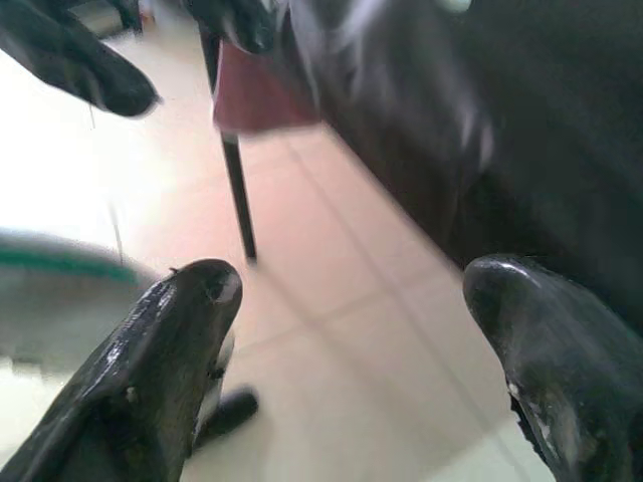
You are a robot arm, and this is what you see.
Input: Distance between pixel (156, 376) and pixel (123, 96) please
a) 12 cm b) 7 cm c) 19 cm d) 31 cm
Output: a
Input: What distance is there between pixel (333, 389) and pixel (284, 359)?
a) 1 cm b) 6 cm c) 3 cm d) 12 cm
Output: d
Input: Could you figure out which of pixel (203, 286) and pixel (333, 389) is farther away?
a) pixel (203, 286) b) pixel (333, 389)
Output: b
Input: Could you estimate how much farther pixel (284, 359) is from the camera than pixel (172, 446)?
a) 128 cm b) 82 cm c) 312 cm d) 200 cm
Output: b
